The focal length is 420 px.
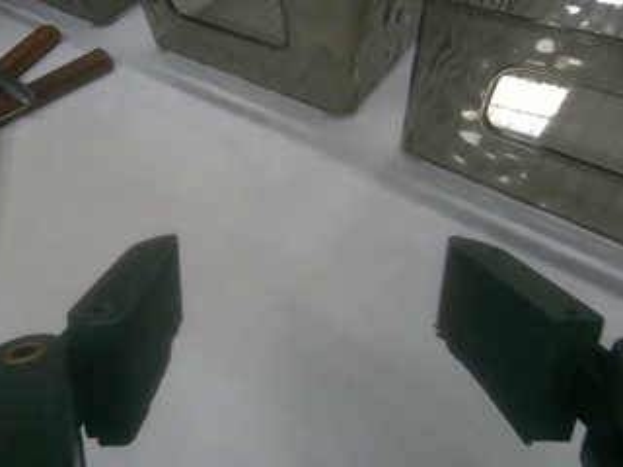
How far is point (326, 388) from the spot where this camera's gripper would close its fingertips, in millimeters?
64

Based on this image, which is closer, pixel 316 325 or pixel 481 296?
pixel 481 296

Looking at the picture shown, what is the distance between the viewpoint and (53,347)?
6.2cm

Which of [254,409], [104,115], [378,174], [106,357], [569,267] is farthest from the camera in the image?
[104,115]

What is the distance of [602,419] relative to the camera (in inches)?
2.63

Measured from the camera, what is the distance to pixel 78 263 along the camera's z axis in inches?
7.27

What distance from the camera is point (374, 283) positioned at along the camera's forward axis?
17.6 centimetres

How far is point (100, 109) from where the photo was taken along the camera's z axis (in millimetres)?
243

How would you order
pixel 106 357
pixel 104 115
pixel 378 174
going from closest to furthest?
pixel 106 357
pixel 378 174
pixel 104 115

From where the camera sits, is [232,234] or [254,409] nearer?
[254,409]

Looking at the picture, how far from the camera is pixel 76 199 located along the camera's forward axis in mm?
206

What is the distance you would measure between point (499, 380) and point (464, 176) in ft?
0.45

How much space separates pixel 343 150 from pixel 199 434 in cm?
14.4

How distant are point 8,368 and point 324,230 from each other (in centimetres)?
14.4

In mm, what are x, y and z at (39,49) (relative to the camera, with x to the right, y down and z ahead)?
(-186, -127, 273)

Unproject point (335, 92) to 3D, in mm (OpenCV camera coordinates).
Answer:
(12, -72, 218)

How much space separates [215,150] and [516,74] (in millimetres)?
140

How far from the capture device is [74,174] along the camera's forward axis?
0.707 ft

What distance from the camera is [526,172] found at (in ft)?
0.59

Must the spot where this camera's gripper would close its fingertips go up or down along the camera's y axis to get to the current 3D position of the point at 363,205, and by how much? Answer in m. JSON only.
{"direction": "up", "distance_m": 0.020}

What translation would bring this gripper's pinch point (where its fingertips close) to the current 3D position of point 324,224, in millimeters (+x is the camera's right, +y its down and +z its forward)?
(7, -11, 80)

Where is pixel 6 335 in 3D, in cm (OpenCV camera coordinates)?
(-12.9, 4.3, 16.7)

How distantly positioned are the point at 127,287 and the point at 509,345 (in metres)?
0.07

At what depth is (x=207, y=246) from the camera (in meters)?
0.19

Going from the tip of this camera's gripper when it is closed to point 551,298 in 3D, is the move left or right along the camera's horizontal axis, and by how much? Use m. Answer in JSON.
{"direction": "right", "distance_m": 0.042}

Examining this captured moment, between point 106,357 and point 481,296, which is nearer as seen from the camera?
point 106,357

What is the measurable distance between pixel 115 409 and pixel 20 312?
5.63 inches
